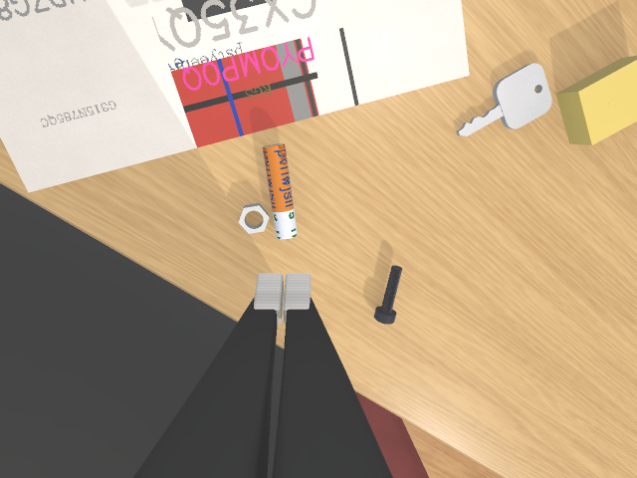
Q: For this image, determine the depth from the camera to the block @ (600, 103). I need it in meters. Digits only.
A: 0.181
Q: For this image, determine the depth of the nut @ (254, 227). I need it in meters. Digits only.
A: 0.186
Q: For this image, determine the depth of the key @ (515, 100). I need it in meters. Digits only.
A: 0.186
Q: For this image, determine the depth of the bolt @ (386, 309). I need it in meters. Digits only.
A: 0.204
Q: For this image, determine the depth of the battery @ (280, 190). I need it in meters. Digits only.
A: 0.176
